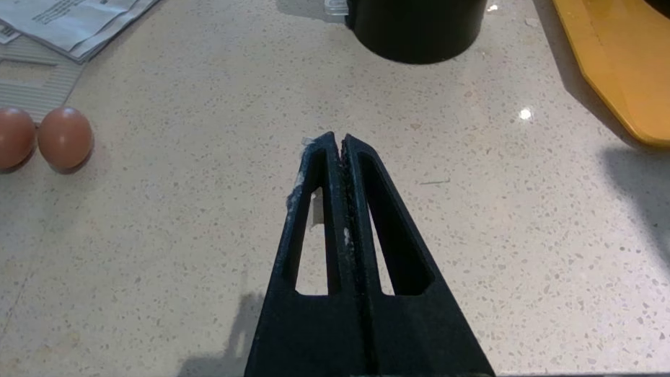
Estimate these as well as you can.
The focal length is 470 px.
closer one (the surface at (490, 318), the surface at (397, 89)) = surface at (490, 318)
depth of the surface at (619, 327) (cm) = 34.2
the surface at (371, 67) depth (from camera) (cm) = 46.0
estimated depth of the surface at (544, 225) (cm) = 37.9
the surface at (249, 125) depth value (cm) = 42.3
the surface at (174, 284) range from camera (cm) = 35.0
